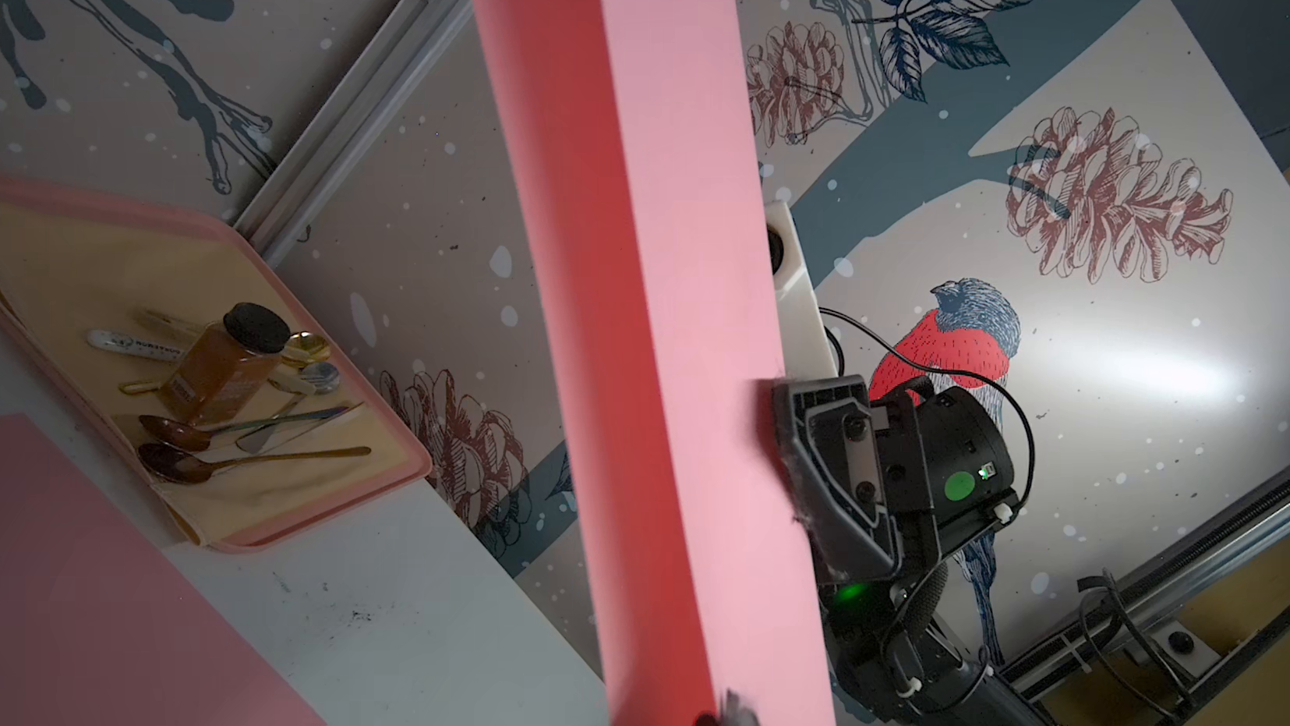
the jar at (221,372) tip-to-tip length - 0.115 metres
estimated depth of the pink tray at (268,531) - 0.448 metres
